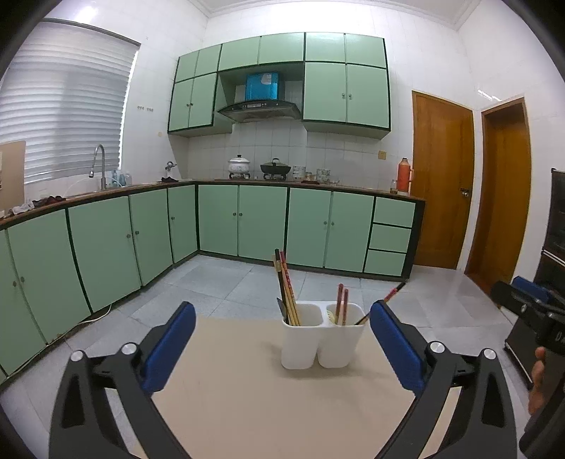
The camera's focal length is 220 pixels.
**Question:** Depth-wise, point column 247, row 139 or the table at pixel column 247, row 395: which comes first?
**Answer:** The nearer one is the table at pixel column 247, row 395.

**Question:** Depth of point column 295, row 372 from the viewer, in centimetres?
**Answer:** Point column 295, row 372 sits about 36.3 centimetres away.

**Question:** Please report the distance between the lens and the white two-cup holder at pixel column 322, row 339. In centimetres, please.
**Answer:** Roughly 34.7 centimetres.

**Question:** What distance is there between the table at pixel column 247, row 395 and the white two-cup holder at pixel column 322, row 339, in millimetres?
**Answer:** They're about 168 millimetres apart.

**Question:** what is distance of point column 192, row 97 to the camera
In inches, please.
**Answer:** That's 71.5 inches.

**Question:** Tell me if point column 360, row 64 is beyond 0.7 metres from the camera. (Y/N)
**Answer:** Y

